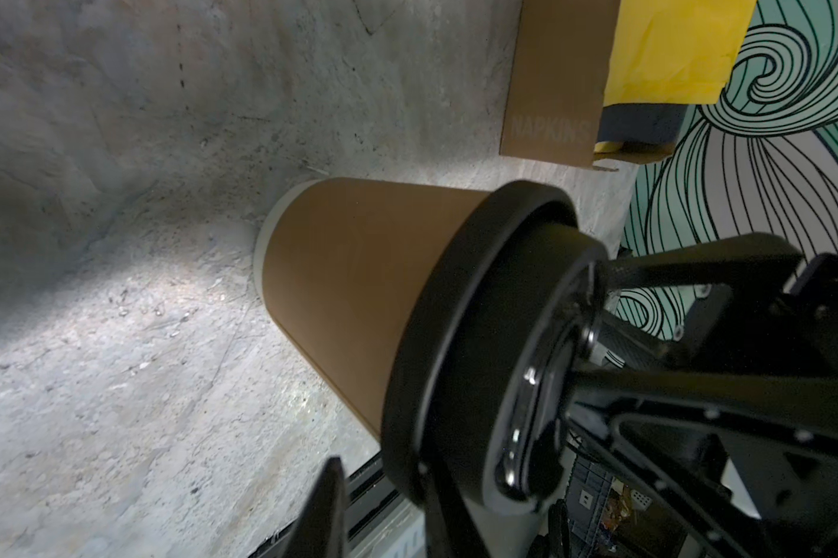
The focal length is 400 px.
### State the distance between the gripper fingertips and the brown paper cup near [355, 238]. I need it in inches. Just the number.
2.2

